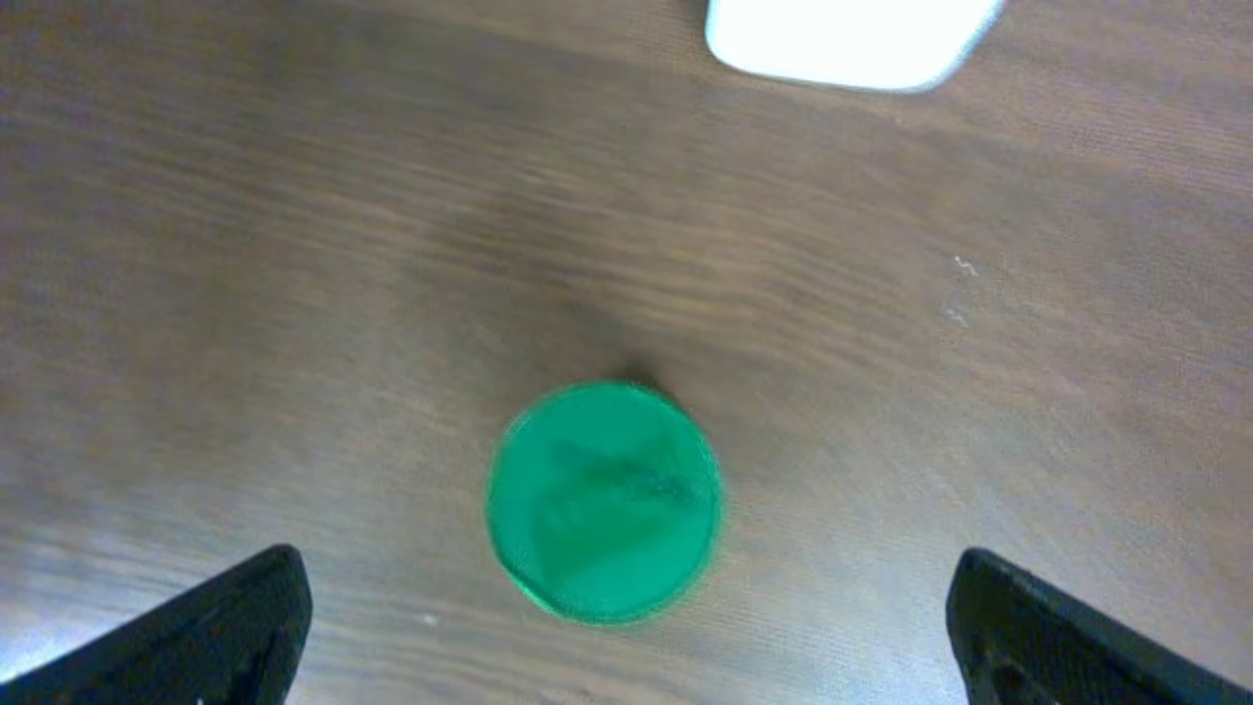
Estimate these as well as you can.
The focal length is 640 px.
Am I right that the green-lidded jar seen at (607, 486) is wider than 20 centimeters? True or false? False
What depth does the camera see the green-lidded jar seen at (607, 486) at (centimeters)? 17.4 centimeters
